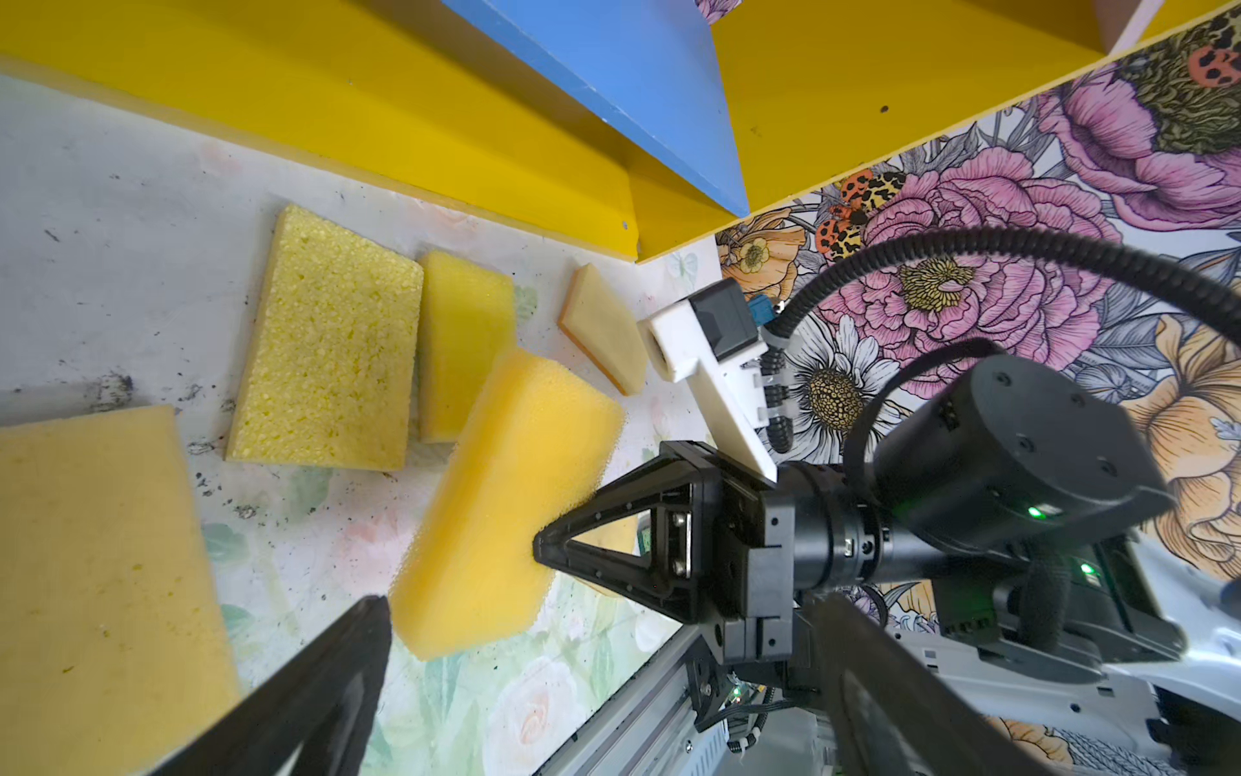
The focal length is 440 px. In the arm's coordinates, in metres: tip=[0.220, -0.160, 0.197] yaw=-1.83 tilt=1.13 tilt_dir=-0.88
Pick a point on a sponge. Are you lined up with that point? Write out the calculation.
Sponge: pixel (540, 434)
Spot straight below the gripper: (284, 589)
Offset right in the image ≈ 0.045 m
Offset up in the image ≈ 0.059 m
Image right, in the arm's axes = (cos(yaw), sin(yaw)) = (cos(-1.83), sin(-1.83)) = (-0.256, -0.967)
Image up, in the arm's axes = (-sin(yaw), cos(yaw)) = (0.967, -0.256)
Move = offset right × image right + offset up × image up = 0.045 × (-0.256, -0.967) + 0.059 × (0.967, -0.256) = (0.046, -0.059) m
Target = tip + move = (0.220, -0.160) + (0.046, -0.059) = (0.266, -0.219) m
Distance to move = √(0.046² + (-0.059)²) = 0.075 m
Lined up (within 0.02 m)? 0.075 ≥ 0.02, so no
